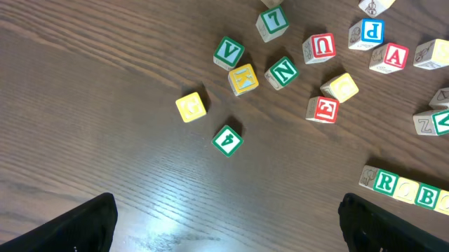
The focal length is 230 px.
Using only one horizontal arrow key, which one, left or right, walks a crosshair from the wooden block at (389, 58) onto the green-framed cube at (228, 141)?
left
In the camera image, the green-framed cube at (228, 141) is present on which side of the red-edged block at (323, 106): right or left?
left
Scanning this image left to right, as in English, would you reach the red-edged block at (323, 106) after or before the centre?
after
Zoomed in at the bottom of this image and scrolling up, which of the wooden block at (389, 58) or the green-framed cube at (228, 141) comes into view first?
the green-framed cube
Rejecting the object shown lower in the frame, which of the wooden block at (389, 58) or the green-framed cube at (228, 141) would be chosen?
the wooden block
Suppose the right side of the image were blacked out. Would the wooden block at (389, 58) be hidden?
yes
